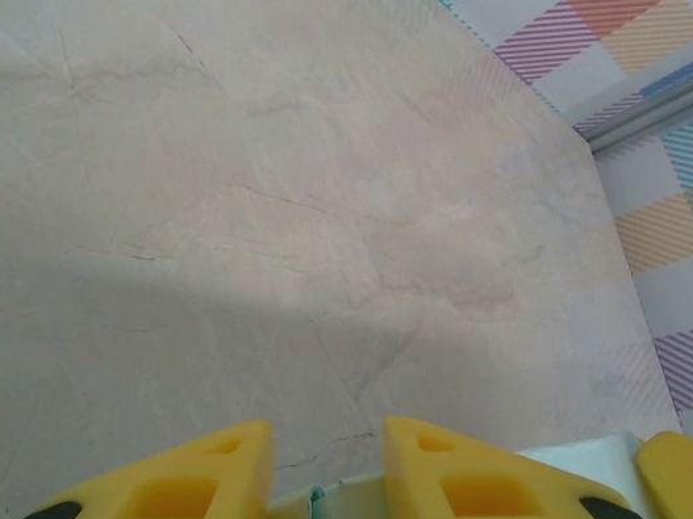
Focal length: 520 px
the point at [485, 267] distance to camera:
34.2 cm
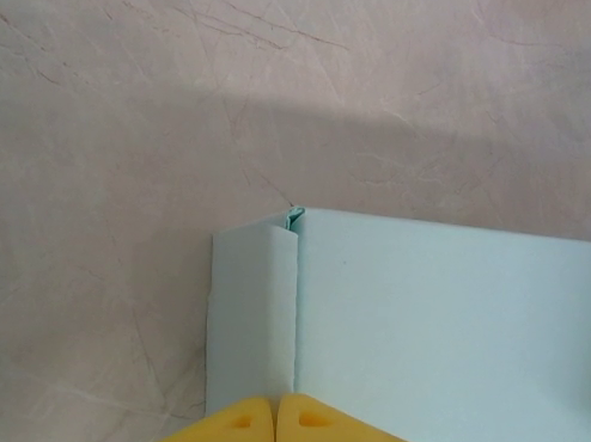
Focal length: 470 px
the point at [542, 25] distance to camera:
25.6 cm
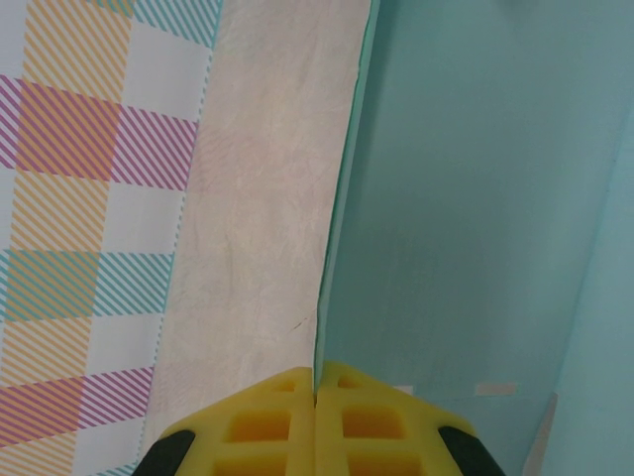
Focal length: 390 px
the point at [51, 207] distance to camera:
42.0 cm
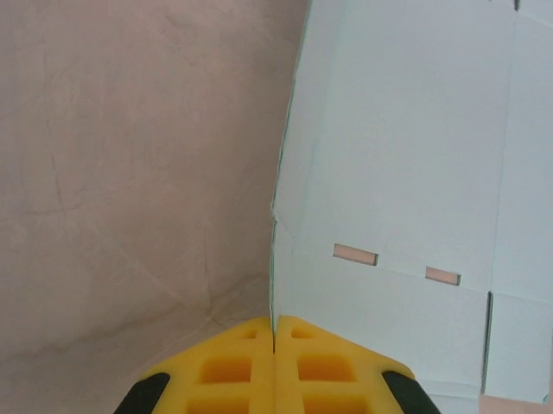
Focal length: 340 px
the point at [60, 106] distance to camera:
10.0 cm
